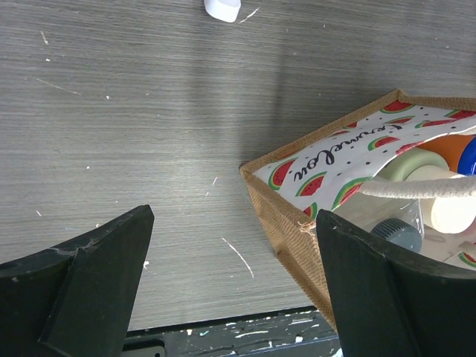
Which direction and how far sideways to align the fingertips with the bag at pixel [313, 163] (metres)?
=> right: 0.071 metres
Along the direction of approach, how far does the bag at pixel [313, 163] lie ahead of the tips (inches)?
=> 4.0 inches
